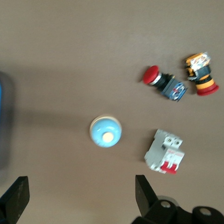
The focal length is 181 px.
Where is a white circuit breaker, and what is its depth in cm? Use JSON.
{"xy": [165, 151], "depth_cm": 33.6}
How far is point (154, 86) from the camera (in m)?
0.359
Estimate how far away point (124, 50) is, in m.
0.339
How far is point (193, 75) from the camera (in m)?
0.340
